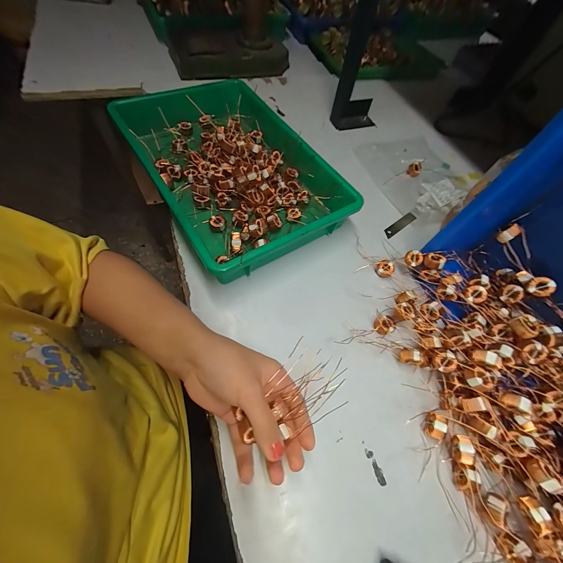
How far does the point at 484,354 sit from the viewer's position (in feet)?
0.876

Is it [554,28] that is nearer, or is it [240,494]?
[240,494]

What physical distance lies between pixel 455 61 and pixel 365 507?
3.490 feet

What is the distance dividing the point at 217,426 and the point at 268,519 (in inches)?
3.68

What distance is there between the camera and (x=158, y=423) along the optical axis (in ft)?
1.064

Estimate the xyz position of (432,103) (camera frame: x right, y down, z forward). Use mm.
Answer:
(407, -478, 687)

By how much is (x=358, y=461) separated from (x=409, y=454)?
0.059 meters

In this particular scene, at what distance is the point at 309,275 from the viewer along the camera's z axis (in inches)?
14.60

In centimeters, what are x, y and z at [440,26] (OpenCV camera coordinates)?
(53.8, -86.1, 86.3)

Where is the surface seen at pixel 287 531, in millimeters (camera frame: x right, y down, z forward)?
(6, 229, 234)

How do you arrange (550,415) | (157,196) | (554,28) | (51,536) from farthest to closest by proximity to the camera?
1. (157,196)
2. (554,28)
3. (550,415)
4. (51,536)

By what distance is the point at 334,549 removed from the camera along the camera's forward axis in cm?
22.9

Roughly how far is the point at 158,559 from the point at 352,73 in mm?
792

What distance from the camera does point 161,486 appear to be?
30.1 centimetres

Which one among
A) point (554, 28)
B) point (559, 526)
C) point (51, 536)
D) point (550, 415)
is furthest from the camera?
point (554, 28)

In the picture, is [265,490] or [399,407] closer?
[265,490]

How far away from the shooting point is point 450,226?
32.1 centimetres

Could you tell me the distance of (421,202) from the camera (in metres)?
0.462

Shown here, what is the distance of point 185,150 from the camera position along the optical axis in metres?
0.428

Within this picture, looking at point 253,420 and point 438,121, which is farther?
point 438,121

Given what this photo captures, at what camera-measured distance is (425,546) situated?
0.238 m

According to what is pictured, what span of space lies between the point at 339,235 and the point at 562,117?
251 millimetres

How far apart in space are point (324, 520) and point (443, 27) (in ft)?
4.435
